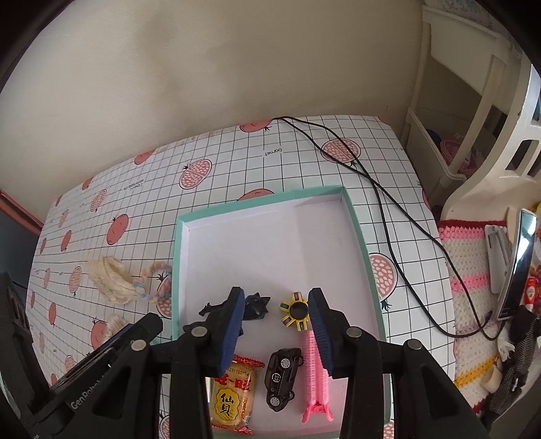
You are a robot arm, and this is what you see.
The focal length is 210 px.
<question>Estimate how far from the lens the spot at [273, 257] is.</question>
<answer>~25 cm</answer>
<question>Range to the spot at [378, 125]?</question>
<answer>~33 cm</answer>
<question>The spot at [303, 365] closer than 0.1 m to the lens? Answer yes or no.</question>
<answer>no</answer>
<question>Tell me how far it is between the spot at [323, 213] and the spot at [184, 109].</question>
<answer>~39 cm</answer>
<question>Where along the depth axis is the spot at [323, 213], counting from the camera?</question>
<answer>~26 cm</answer>
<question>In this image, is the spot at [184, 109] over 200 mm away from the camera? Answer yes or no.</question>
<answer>yes</answer>
